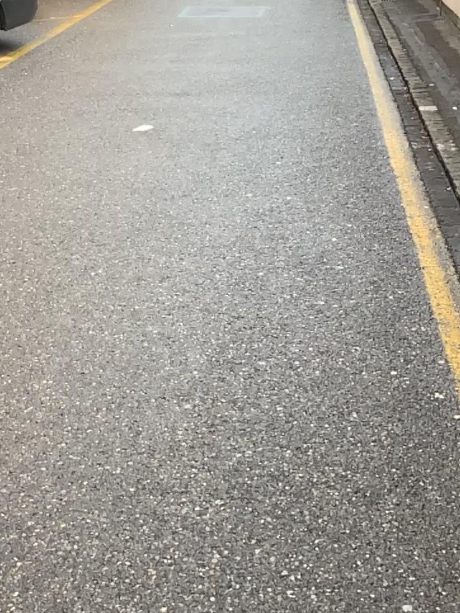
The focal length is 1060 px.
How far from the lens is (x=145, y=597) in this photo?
2444 millimetres

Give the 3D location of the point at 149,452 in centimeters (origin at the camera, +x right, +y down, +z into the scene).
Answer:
(-23, 42, 305)

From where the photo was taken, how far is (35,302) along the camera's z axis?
4.13 metres

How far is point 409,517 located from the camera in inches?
108

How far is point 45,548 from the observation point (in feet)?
8.62

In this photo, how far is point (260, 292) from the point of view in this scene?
4.19 meters

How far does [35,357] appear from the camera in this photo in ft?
12.0

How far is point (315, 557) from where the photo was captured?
102 inches

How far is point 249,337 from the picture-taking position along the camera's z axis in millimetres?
3795

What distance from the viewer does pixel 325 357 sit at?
3643 mm
